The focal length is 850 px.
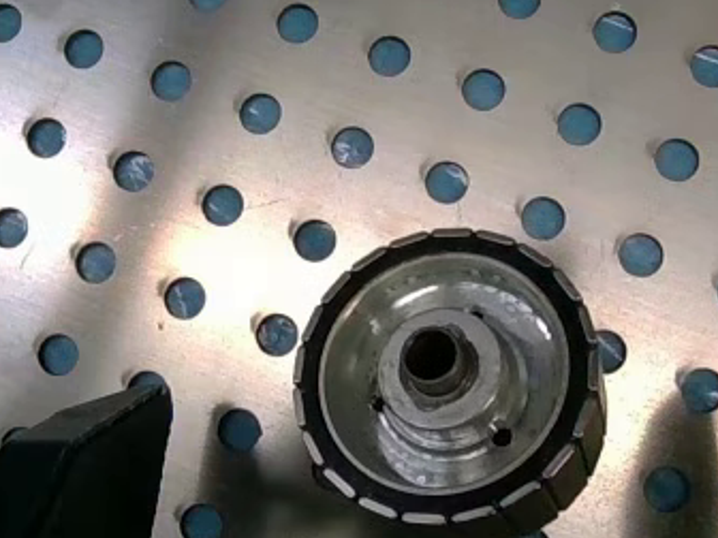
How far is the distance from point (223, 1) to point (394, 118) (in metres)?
0.035

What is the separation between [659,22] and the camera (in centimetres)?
12.8

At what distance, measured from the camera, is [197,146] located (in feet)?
0.443

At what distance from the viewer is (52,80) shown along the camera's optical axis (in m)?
0.140

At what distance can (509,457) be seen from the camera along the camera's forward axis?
0.324 ft

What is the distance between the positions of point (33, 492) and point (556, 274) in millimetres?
68

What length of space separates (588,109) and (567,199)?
1.4 centimetres

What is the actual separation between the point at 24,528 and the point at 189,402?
6.2cm

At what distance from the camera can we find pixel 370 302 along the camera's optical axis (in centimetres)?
11.0

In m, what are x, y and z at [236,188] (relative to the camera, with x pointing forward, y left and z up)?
(0.133, 0.019, 0.012)

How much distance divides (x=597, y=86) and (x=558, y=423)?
0.056 metres

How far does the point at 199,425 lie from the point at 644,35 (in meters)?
0.089

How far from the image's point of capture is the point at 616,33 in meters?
0.129

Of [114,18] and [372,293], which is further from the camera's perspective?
[114,18]

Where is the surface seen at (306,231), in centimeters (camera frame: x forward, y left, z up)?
(13.0, 0.8, 0.6)

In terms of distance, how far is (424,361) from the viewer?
102 mm

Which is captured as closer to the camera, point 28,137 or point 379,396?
point 379,396

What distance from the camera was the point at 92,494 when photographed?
0.074m

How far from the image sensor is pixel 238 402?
125 millimetres

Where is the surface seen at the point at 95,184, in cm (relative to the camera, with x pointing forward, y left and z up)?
(13.5, 4.2, 1.3)

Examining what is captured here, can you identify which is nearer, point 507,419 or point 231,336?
point 507,419
